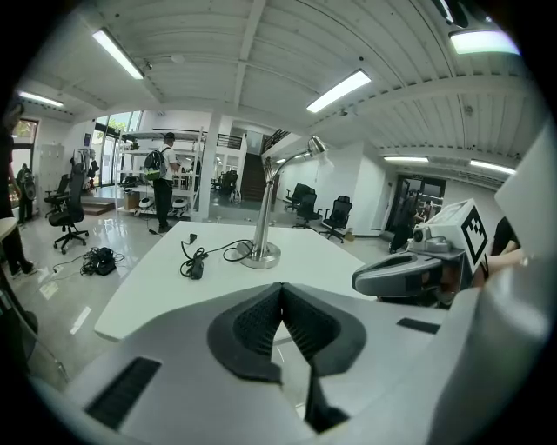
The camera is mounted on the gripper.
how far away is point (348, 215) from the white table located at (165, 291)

3.514 meters

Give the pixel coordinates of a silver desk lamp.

(262, 249)

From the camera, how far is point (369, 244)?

3.427 meters

